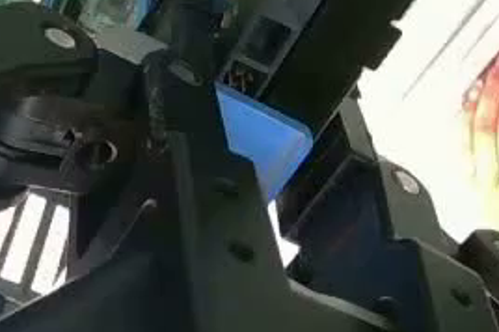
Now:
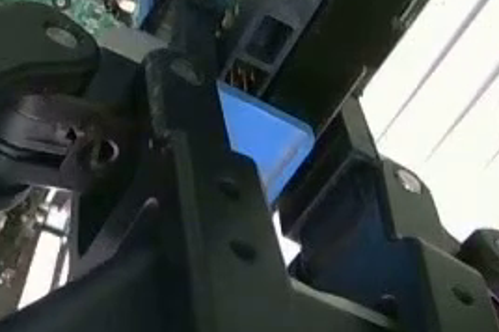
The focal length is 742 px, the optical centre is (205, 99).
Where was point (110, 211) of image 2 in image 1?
on the gripper
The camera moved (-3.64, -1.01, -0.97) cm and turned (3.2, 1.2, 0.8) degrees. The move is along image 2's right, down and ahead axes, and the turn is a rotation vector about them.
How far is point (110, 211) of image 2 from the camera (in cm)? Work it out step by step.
Match in image 1: it moves with the camera, so can't triangulate
Depth ~ 10.9 cm
